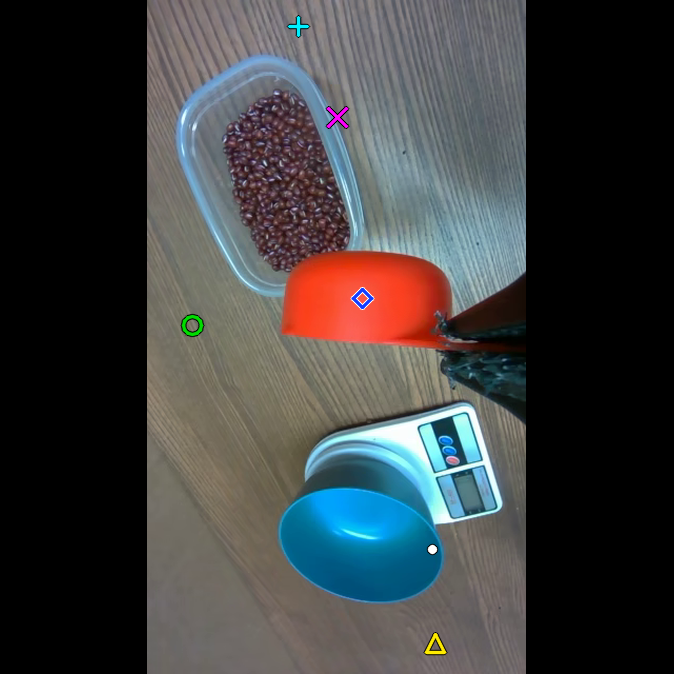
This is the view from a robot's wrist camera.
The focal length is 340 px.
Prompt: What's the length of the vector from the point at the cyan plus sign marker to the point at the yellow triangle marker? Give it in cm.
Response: Looks like 80.8 centimetres.

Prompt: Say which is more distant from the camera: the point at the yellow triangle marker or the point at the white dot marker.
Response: The more distant is the point at the yellow triangle marker.

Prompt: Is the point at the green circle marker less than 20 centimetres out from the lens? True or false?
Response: False.

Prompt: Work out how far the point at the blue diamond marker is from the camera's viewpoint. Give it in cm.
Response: Looks like 9.7 centimetres.

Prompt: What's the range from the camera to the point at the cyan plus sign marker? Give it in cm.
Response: About 27.1 centimetres.

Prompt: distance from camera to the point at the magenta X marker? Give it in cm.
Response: 29.0 centimetres.

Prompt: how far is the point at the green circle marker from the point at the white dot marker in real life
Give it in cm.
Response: About 35.9 centimetres.

